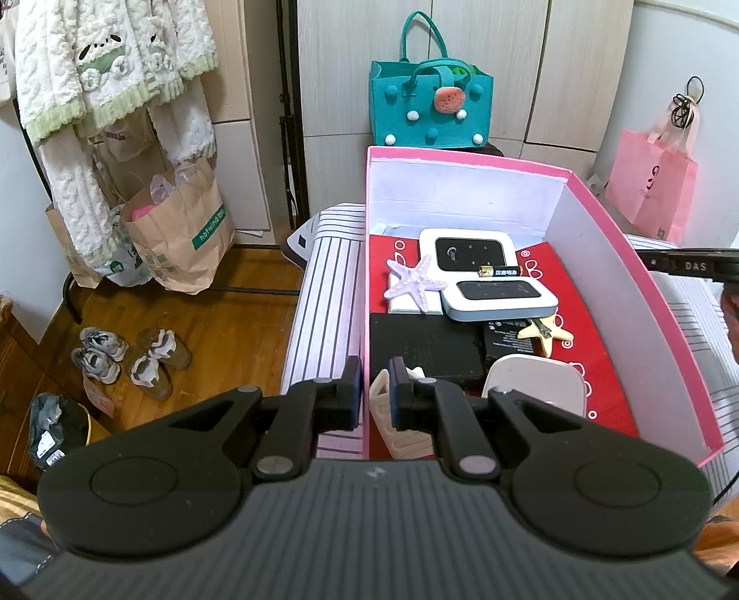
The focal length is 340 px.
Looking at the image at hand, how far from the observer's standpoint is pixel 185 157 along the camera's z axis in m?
0.92

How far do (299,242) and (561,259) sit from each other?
34.2cm

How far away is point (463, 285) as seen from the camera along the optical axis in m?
0.28

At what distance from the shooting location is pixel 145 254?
841mm

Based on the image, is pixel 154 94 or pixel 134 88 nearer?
pixel 134 88

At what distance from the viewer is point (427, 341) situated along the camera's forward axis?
255 mm

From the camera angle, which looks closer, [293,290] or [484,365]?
[484,365]

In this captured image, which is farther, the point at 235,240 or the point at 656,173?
the point at 235,240

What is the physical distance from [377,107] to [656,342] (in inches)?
28.92

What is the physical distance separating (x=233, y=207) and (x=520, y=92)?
42.76 inches

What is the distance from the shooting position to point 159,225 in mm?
795

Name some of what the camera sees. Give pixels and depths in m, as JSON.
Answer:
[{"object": "lilac starfish", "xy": [413, 284], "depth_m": 0.276}, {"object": "pink box", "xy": [637, 295], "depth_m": 0.206}, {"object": "yellow starfish", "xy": [545, 330], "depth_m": 0.254}, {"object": "battery", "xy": [499, 272], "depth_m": 0.306}]

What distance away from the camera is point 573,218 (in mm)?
295

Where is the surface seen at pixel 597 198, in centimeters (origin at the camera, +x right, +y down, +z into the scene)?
(81.9, -32.1, 103.9)

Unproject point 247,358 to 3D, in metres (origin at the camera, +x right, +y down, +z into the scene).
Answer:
(-0.394, 0.229, 1.017)

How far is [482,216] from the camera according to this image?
1.105 feet

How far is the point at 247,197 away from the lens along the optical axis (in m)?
1.19

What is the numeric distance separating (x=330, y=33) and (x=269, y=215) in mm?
714
